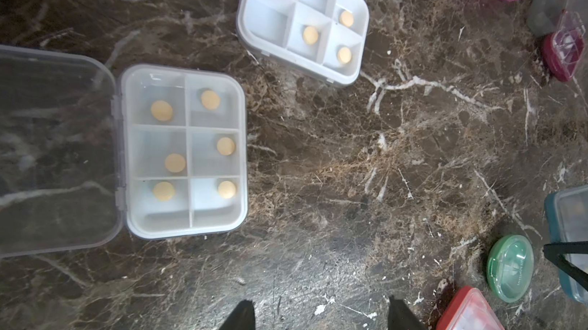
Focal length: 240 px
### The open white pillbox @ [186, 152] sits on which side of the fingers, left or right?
Left

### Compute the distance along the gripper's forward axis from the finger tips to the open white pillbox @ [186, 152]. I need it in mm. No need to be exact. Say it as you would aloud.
Eighty millimetres

